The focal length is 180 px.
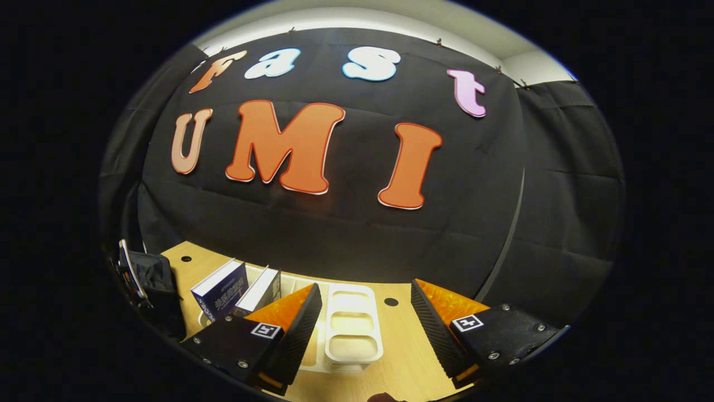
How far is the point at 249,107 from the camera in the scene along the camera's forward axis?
1.338ft

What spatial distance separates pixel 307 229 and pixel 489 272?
0.901 m

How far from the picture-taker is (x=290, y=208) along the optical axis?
529mm

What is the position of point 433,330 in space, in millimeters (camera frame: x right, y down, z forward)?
(44, 83, 74)

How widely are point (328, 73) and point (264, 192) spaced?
1.583ft

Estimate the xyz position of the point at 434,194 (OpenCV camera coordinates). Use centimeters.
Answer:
(25.2, -4.2, 55.5)

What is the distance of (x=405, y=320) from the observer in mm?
440

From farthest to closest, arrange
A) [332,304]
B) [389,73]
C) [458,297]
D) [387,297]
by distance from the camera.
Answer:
[387,297]
[389,73]
[332,304]
[458,297]

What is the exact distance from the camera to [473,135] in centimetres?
51.1

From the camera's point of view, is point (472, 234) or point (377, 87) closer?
point (377, 87)

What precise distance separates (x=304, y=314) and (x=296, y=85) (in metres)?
0.620

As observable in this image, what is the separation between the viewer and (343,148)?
0.484 metres

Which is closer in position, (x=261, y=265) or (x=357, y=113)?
(x=357, y=113)

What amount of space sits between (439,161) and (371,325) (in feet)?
1.787

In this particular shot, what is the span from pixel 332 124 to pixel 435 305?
510mm

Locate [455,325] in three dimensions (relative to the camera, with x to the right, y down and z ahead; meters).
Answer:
(0.048, 0.067, 0.059)

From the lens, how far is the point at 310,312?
10.4 cm

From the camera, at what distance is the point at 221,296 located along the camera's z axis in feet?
0.577

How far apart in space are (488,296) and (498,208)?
19.36 inches

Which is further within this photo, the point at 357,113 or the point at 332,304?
the point at 357,113

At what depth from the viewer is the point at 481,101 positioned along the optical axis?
0.476 meters

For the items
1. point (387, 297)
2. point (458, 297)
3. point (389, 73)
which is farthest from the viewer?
point (387, 297)

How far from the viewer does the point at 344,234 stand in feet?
1.883
